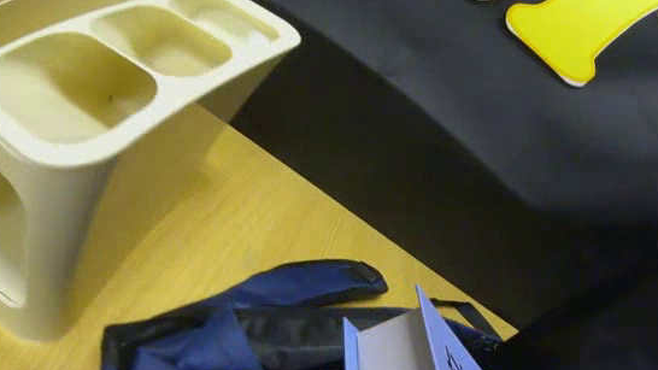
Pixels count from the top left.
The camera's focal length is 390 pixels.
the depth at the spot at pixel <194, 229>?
Approximately 0.315 m.
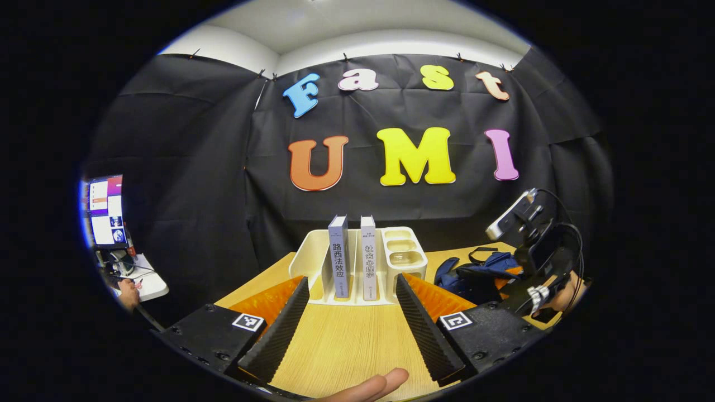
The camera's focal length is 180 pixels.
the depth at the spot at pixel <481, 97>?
Approximately 0.627 m.
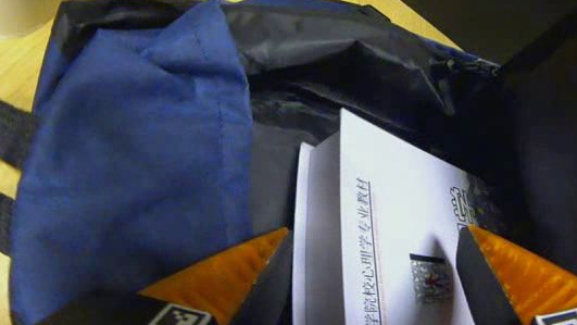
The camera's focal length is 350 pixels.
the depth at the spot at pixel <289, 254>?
Approximately 0.135 m.
